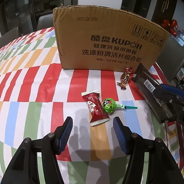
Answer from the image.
(1) Would you say the striped worktop seen at 23,87 sits under 12 centimeters away from the camera?
a) Yes
b) No
Solution: b
(2) Tell me the distance from the viewpoint to the green lollipop seen at 109,105.
a) 10 centimeters
b) 14 centimeters
Solution: b
(3) Along the viewing direction, how far away is the red sachet seen at 96,107?
a) 14 centimeters
b) 24 centimeters
c) 9 centimeters
Solution: a
(4) What's the distance from my viewpoint to the spot at pixel 27,127?
a) 13 centimeters
b) 19 centimeters
Solution: a
(5) I'm wondering how far the red sachet seen at 96,107 is from the green lollipop seen at 109,105.
a) 2 centimeters
b) 5 centimeters
Solution: a
(6) the depth at the foil-wrapped sweet seen at 125,78?
a) 13 centimeters
b) 19 centimeters
c) 9 centimeters
Solution: b
(7) Tell me the distance from the viewpoint to the spot at pixel 125,69.
a) 21 centimeters
b) 10 centimeters
c) 14 centimeters
Solution: a
(8) i need the depth for the spot at pixel 141,79
a) 8 centimeters
b) 14 centimeters
c) 26 centimeters
Solution: b
